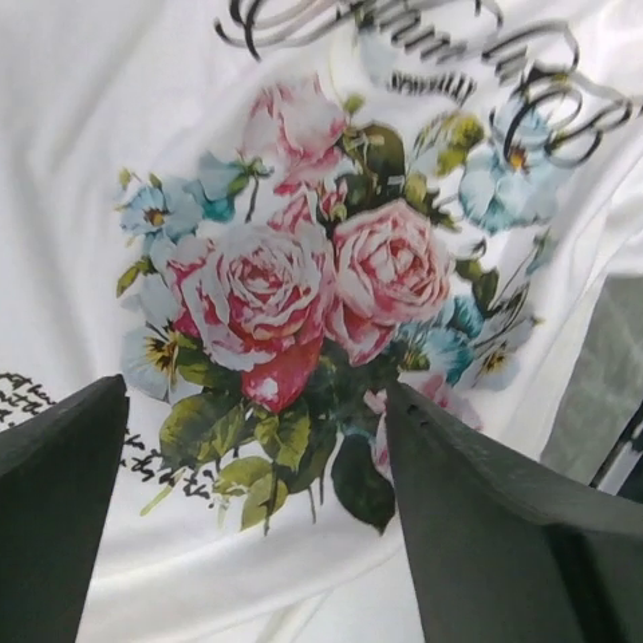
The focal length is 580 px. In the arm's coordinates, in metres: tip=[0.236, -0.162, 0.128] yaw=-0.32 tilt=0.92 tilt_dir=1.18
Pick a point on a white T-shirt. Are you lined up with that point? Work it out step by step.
White T-shirt: pixel (44, 200)
Where the gripper would land if it went straight down: (242, 369)
Gap right in the image ≈ -0.087 m
Gap up in the image ≈ 0.074 m
Image right, in the arm's axes = (cos(yaw), sin(yaw)) = (cos(-0.32), sin(-0.32)) = (0.949, -0.315)
Image up, in the arm's axes = (-sin(yaw), cos(yaw)) = (0.315, 0.949)
Move = gap right · image right + gap up · image up = -0.087 · (0.949, -0.315) + 0.074 · (0.315, 0.949) = (-0.059, 0.098) m
New position = tip + move = (0.236, -0.162) + (-0.059, 0.098) = (0.177, -0.064) m
Length of the move = √((-0.059)² + 0.098²) = 0.114 m
Lined up (within 0.02 m)? 0.114 ≥ 0.02, so no
